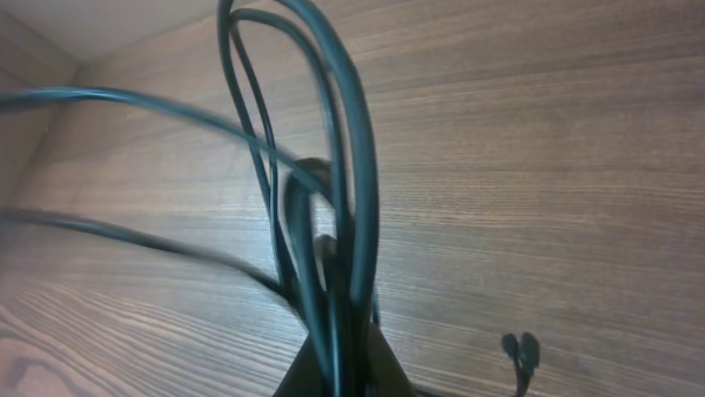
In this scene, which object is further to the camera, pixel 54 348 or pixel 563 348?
pixel 54 348

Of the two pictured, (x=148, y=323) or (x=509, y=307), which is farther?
(x=148, y=323)

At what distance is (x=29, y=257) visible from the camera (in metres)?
0.652

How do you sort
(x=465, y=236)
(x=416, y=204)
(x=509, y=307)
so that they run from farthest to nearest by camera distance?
(x=416, y=204)
(x=465, y=236)
(x=509, y=307)

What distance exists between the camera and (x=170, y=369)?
0.414 meters

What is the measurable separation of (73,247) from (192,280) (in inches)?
11.64

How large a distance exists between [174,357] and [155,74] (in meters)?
0.525

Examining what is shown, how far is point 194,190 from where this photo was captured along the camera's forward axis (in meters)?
0.516

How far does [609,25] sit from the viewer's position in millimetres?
342

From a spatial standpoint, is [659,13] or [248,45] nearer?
[659,13]

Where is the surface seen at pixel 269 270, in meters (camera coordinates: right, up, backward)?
(-0.088, -0.077, -0.405)

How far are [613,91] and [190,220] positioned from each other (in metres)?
0.479

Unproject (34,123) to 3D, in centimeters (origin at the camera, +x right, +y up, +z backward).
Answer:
(-69.2, 16.3, -81.5)

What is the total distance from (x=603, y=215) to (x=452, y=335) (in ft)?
0.477

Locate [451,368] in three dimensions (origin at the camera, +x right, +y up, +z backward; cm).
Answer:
(7.6, -13.0, -29.0)

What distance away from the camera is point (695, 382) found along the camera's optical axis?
22.9 cm

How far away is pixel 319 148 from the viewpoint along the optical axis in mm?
441

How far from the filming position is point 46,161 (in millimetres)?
774

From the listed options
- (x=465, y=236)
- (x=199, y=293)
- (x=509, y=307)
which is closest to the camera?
(x=509, y=307)

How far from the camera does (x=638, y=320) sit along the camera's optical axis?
25.2cm

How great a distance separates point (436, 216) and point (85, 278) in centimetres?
52.4

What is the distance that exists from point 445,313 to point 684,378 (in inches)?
5.86

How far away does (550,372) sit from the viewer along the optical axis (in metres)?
0.262
